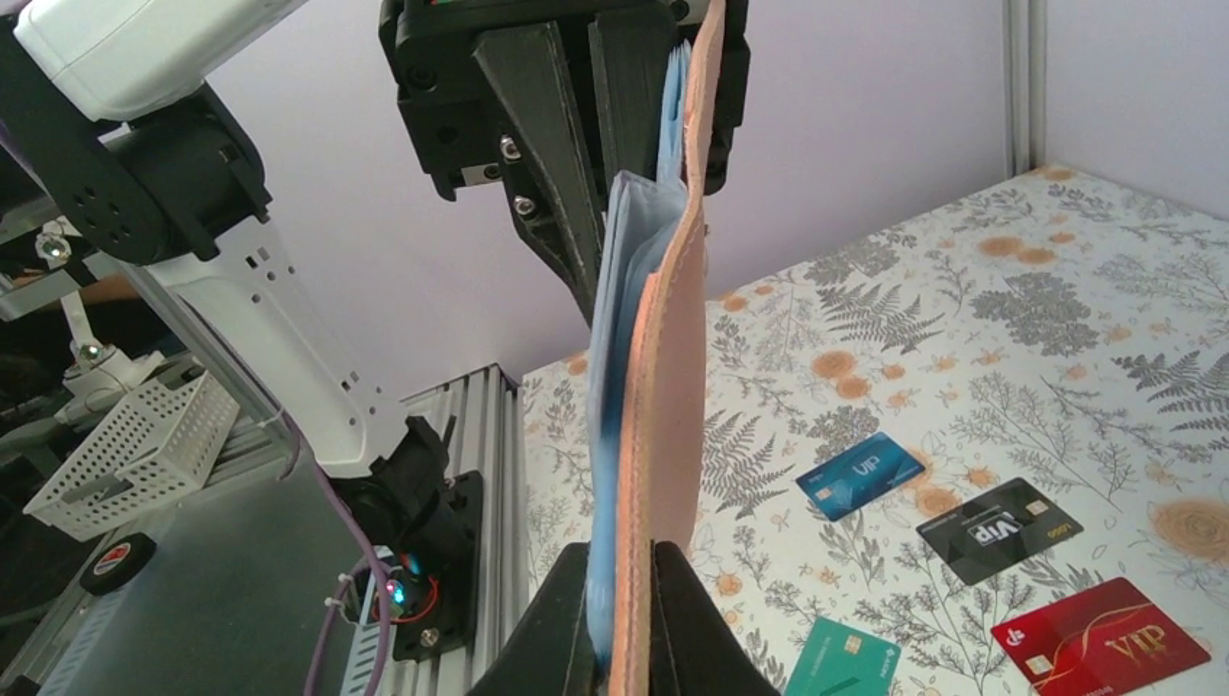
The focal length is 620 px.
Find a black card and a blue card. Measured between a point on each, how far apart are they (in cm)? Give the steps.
Black card: pixel (1009, 522), depth ~ 41.7 cm
Blue card: pixel (873, 467), depth ~ 49.2 cm
Gap in the image plane ~ 6.7 cm
Depth gap = 49.2 - 41.7 = 7.5 cm
Distance = sqrt(gap in the image plane**2 + depth gap**2) = sqrt(6.7**2 + 7.5**2) = 10.1 cm
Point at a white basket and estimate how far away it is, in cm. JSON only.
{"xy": [138, 464], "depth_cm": 81.3}
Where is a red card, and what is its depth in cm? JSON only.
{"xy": [1099, 644], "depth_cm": 34.2}
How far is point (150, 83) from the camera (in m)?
0.30
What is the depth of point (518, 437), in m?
0.72
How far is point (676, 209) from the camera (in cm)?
10.2
